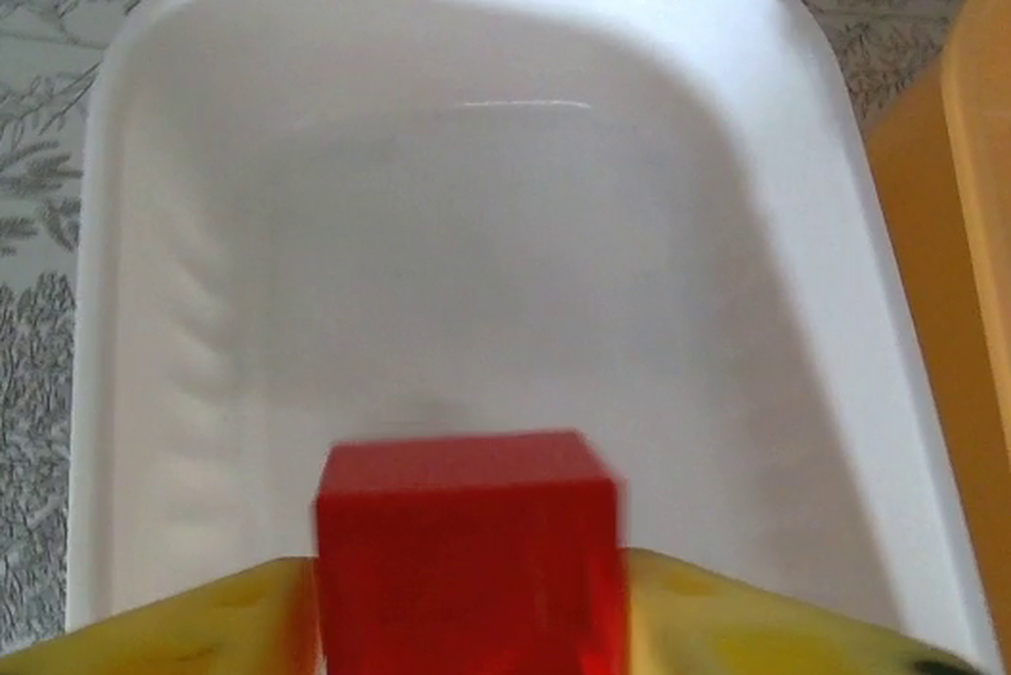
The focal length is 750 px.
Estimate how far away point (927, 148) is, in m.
0.176
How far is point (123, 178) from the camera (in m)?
0.156
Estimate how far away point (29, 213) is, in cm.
21.7
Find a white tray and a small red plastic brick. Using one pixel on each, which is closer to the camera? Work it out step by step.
White tray: at (455, 173), depth ≈ 22.1 cm
Small red plastic brick: at (473, 576), depth ≈ 8.1 cm
Depths: 8.1 < 22.1
Answer: small red plastic brick
